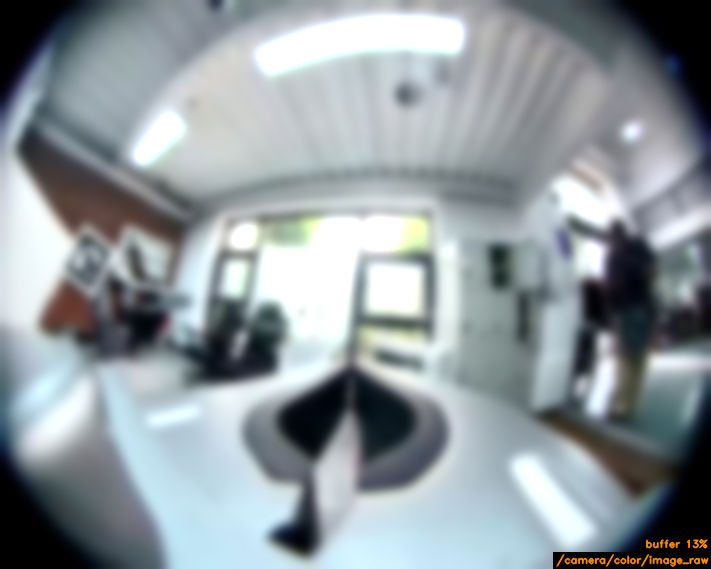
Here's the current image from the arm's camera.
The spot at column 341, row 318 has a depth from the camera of 2.1 m.
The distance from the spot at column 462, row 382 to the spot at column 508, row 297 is 0.8 m.
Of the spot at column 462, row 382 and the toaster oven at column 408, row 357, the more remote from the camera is the spot at column 462, row 382.
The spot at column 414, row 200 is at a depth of 1.9 m.
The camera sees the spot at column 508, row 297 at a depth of 1.1 m.
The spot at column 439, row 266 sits 1.7 m from the camera.
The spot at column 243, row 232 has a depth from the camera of 2.7 m.
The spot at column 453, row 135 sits 1.2 m from the camera.
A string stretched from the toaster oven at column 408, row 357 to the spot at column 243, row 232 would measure 3.2 m.
